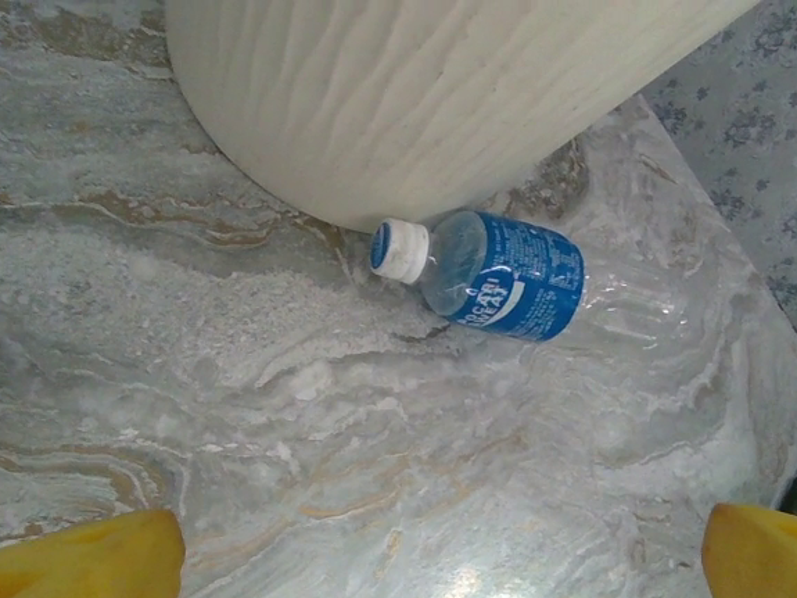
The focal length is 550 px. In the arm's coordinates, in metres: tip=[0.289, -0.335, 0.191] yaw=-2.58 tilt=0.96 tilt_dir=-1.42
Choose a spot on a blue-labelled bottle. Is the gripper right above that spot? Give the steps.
Blue-labelled bottle: at (495, 274)
Spot straight below the gripper: (238, 553)
Gap right in the picture: about 0.097 m
Gap up in the picture: about 0.133 m
Picture right, in the arm's axes = (cos(yaw), sin(yaw)) = (cos(-2.58), sin(-2.58)) = (-0.846, -0.533)
Picture up, in the arm's axes = (-sin(yaw), cos(yaw)) = (0.533, -0.846)
Move = gap right * picture right + gap up * picture up = 0.097 * (-0.846, -0.533) + 0.133 * (0.533, -0.846) = (-0.011, -0.164) m
New position = tip + move = (0.289, -0.335) + (-0.011, -0.164) = (0.278, -0.499) m
Length of the move = sqrt((-0.011)^2 + (-0.164)^2) = 0.164 m
Lined up (within 0.02 m)? 0.164 >= 0.02, so no
